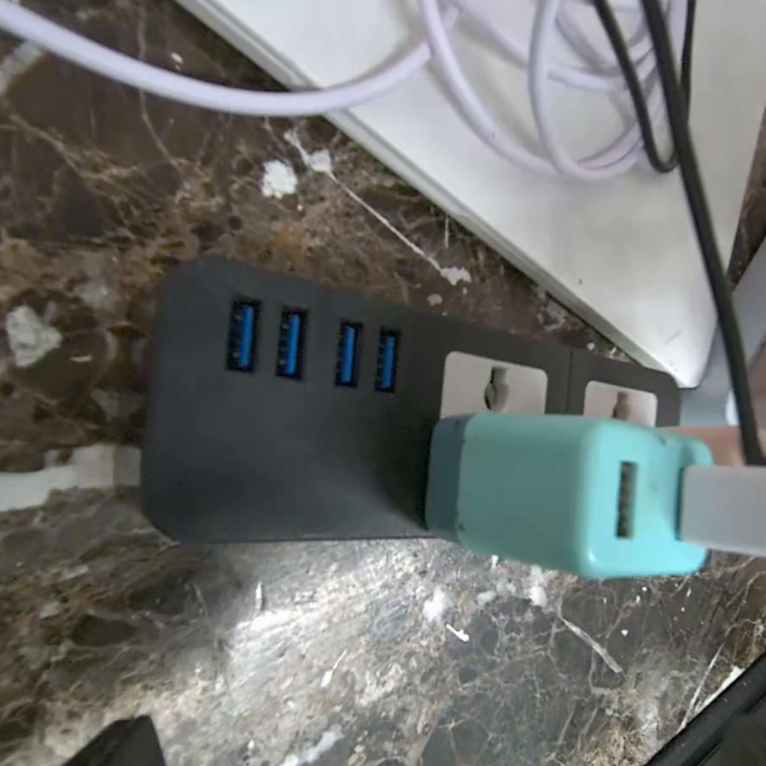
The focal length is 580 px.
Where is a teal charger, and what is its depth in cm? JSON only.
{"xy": [557, 492], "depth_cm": 9.7}
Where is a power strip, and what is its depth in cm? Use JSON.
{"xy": [306, 381], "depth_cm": 11.2}
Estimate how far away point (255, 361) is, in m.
0.11
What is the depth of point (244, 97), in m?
0.12
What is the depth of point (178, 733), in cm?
13.1
